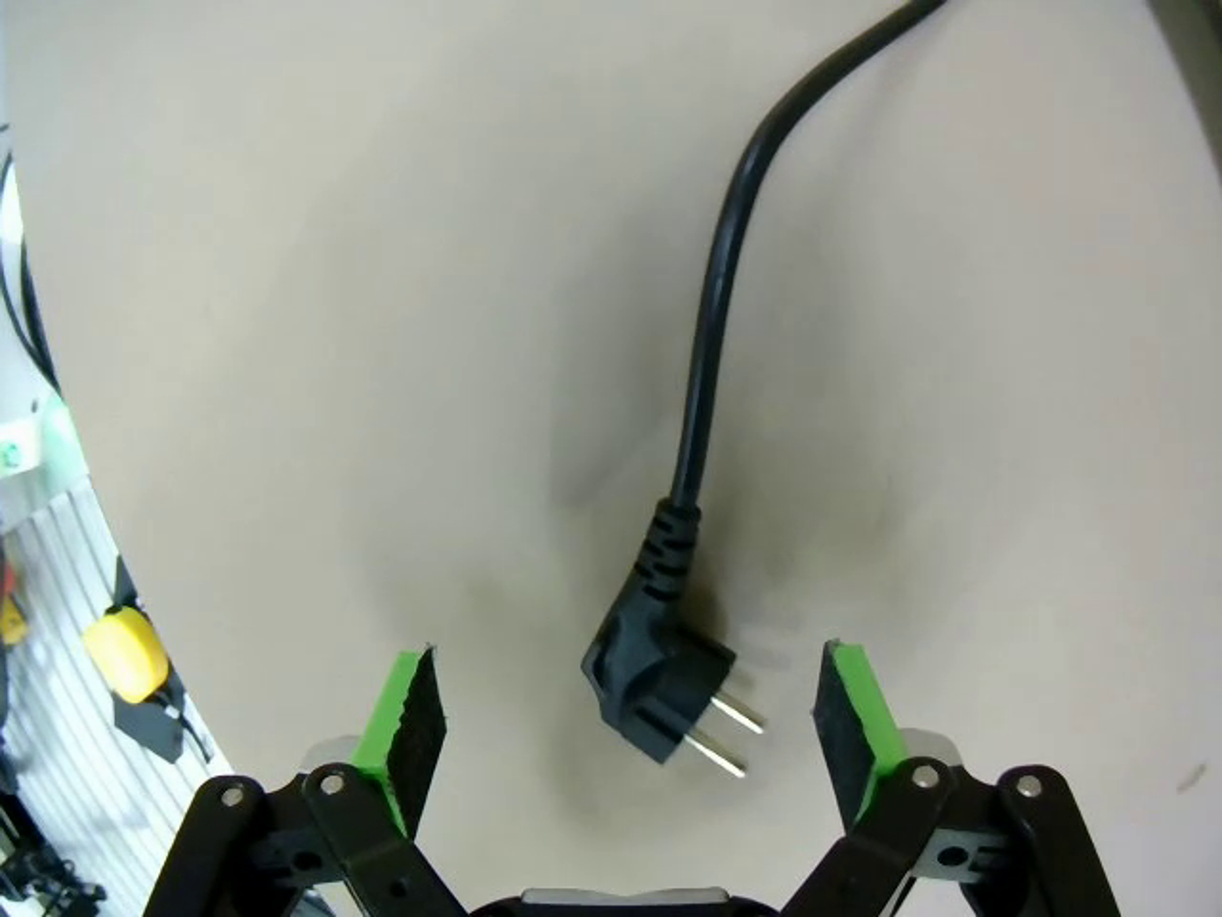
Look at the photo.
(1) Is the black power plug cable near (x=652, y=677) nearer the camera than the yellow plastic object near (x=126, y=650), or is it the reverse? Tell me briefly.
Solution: I'd say the black power plug cable.
